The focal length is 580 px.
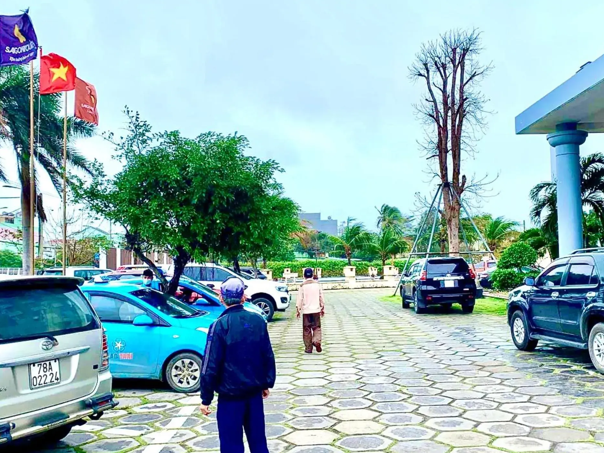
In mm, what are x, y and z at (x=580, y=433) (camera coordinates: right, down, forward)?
(2535, 1889, 5135)

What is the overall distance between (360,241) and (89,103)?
1138 inches

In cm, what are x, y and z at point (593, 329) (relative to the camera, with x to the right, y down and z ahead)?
(402, 141, 781)

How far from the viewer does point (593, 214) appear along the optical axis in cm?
1896

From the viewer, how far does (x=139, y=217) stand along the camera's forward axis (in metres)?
10.9

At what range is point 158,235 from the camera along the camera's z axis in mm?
10934

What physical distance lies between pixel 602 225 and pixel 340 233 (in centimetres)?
4723

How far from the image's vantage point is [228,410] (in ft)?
12.6

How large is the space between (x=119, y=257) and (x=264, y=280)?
32104 mm

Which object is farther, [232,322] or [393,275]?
[393,275]

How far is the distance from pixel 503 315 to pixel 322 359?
28.1 ft

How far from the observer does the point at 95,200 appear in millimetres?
11601

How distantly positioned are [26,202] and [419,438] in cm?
2135

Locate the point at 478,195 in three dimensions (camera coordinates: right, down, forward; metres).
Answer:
(7.50, -1.33, 24.63)

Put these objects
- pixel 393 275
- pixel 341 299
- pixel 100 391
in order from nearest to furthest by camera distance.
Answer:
pixel 100 391
pixel 341 299
pixel 393 275

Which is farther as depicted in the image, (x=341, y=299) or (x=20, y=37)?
(x=341, y=299)

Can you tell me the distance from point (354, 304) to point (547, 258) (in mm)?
12910

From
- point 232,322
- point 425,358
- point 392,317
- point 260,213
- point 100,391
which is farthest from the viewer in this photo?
point 392,317

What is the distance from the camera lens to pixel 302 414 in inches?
244

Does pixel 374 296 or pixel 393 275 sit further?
pixel 393 275

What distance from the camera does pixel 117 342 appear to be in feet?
24.8

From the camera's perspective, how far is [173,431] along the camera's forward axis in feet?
18.7

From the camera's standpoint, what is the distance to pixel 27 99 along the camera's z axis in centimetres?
2298
